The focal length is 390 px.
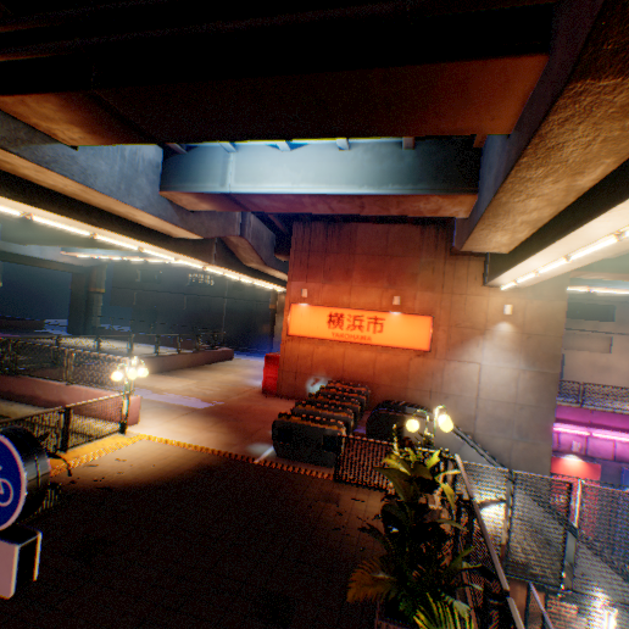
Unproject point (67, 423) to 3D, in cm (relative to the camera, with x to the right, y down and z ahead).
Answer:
(-632, 278, 969)

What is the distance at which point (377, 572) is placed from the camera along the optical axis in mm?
4929

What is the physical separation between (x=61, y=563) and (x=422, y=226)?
56.0ft

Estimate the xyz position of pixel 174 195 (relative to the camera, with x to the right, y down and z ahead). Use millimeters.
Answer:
(-4686, -3965, 12855)

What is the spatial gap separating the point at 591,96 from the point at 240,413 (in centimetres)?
1395

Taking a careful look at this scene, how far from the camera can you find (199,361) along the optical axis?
2660 centimetres

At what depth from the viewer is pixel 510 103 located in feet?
20.3

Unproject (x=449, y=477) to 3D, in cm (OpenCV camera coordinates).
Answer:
(375, 457, 1108)

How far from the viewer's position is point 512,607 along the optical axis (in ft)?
13.5

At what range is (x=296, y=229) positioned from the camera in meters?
19.5

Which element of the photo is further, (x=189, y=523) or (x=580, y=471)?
(x=580, y=471)

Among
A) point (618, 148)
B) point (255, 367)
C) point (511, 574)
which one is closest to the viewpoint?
point (618, 148)

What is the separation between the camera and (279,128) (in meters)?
7.61

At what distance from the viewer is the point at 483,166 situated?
9.77 meters

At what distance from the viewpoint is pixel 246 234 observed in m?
19.5

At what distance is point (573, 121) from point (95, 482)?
417 inches

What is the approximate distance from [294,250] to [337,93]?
43.6 ft

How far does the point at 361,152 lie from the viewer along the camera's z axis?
438 inches

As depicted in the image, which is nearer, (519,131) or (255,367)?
(519,131)

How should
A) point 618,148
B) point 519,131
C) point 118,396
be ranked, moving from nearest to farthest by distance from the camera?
point 618,148, point 519,131, point 118,396

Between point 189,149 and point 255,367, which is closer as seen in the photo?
point 189,149

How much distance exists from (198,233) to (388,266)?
869cm

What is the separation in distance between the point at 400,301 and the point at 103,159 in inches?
511
